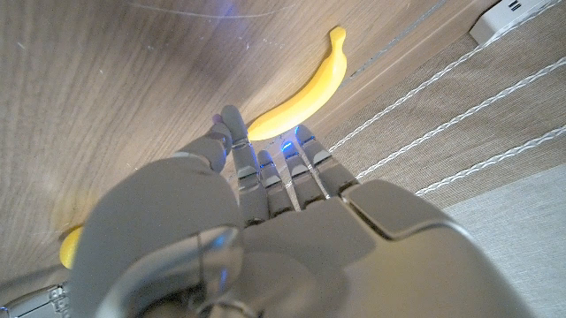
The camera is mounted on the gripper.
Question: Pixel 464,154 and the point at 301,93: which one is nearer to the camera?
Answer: Between pixel 464,154 and the point at 301,93, the one closer to the camera is the point at 301,93.

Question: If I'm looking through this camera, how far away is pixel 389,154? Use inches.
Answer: Pixel 389,154 appears at a camera distance of 21.4 inches.

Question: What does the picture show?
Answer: A grey robotic hand reaches toward a yellow banana-shaped object on a wood-grain surface, with striped woven fabric to the right.

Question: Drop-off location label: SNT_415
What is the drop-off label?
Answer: SNT_415

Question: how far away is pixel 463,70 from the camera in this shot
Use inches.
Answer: Looking through the camera, pixel 463,70 is about 19.2 inches away.

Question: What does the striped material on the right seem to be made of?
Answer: Woven fabric

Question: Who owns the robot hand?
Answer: I can't tell who owns it from the photo.

